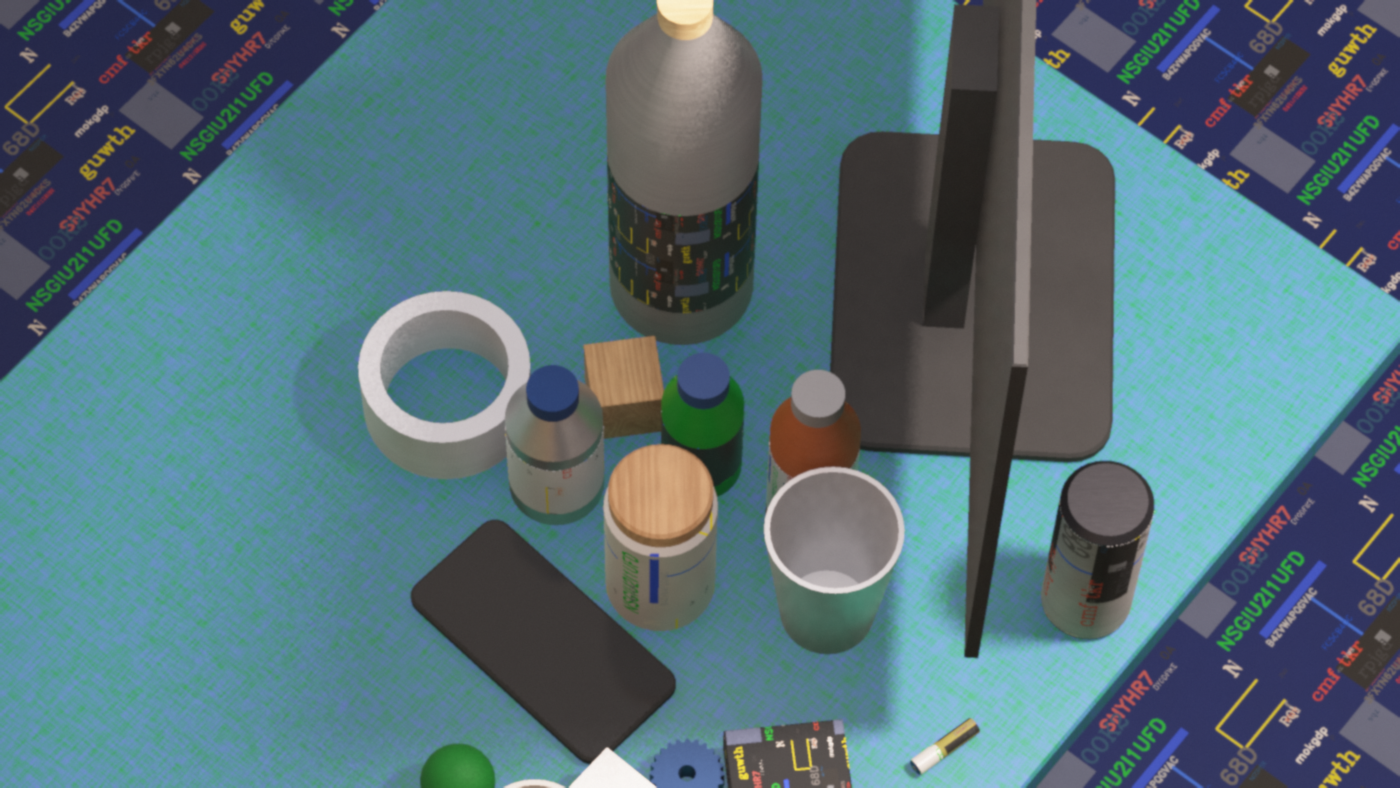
Please determine how far apart the jar at (660, 538) and the battery at (945, 746) are. A rough figure will do.
0.2 m
Report the depth value at the battery at (945, 746). A rough figure will do.
It's roughly 2.4 m from the lens.
is point (842, 342) behind point (1189, 70) depth-wise
(Y/N)
N
What depth would a depth sensor at the camera report for the can at (1097, 549)? A rough figure will do.
Estimated at 2.3 m.
From the viewpoint of this shot, is the phone at (543, 641) under 1 m away? (Y/N)
N
Answer this for the image: point (866, 738) closer to the camera than point (1025, 309)? (Y/N)
N
